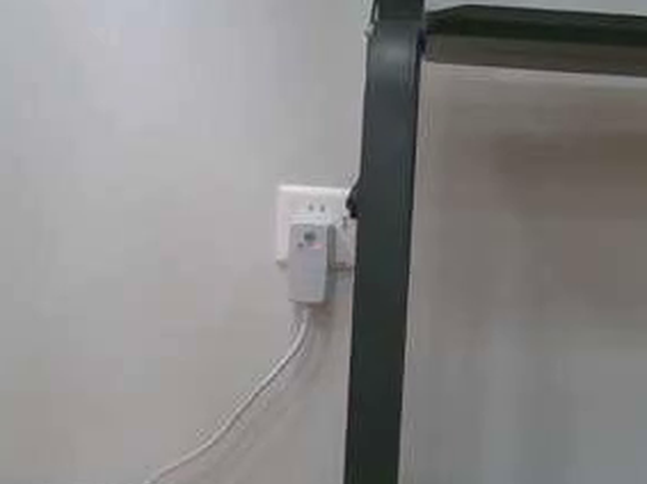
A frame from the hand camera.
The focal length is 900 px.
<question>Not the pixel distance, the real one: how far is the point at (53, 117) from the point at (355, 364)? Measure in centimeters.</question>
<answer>Close to 50.2cm.</answer>
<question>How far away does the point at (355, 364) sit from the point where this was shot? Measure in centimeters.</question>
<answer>It's roughly 68.5cm from the lens.</answer>
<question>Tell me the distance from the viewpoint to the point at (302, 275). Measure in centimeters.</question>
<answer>95.6cm, roughly.</answer>
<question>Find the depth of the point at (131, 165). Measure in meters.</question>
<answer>The camera is 1.007m from the point at (131, 165).</answer>
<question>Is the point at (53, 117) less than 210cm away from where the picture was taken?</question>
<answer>yes</answer>
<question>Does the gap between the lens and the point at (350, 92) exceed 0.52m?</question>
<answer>yes</answer>
